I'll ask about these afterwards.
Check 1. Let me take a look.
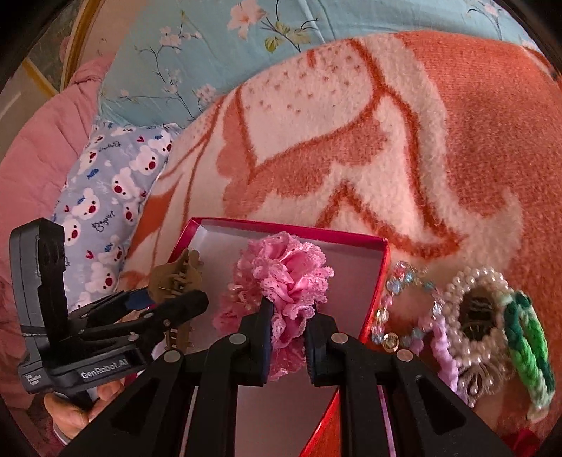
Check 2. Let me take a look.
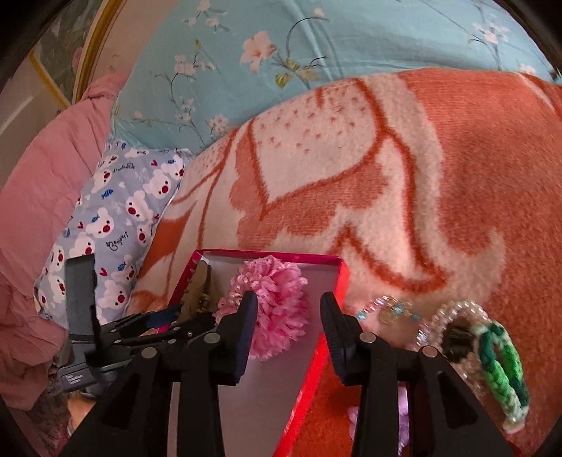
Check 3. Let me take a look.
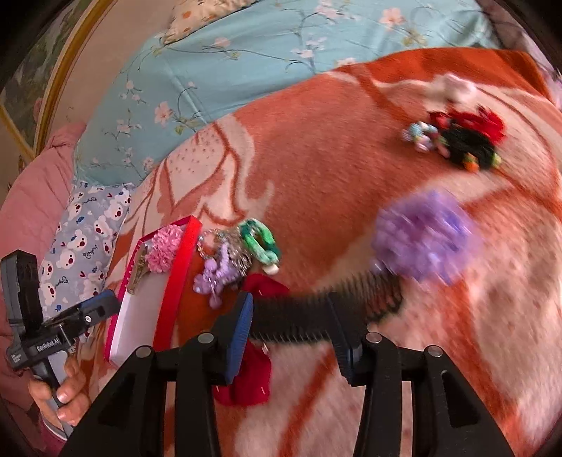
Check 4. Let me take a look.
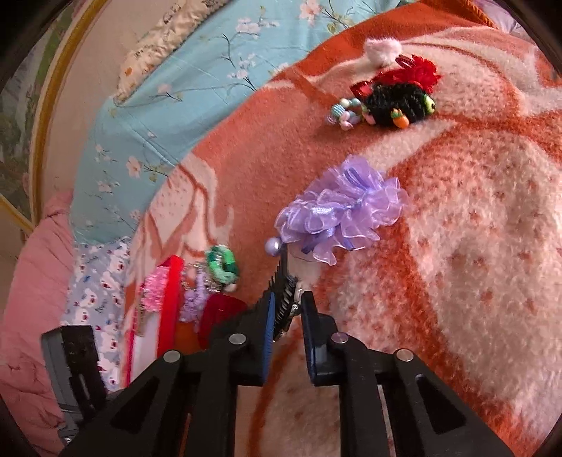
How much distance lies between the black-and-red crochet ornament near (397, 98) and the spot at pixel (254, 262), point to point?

approximately 21.2 centimetres

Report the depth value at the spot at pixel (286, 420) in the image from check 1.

approximately 10.6 centimetres

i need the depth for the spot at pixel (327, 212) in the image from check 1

approximately 17.6 centimetres

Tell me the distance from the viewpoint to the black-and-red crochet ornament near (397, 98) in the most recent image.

approximately 13.9 centimetres

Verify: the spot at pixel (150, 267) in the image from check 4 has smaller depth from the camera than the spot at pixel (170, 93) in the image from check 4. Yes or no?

no

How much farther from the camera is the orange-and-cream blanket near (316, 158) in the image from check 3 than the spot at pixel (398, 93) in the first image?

11.2 centimetres

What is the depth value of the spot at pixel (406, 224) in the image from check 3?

approximately 12.7 centimetres

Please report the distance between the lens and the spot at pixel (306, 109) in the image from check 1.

approximately 22.8 centimetres

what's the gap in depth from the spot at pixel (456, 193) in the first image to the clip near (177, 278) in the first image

approximately 4.0 centimetres

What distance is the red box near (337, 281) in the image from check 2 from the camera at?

approximately 15.2 centimetres

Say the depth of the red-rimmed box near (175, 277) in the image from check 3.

approximately 28.5 centimetres

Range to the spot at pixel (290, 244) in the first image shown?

approximately 12.9 centimetres

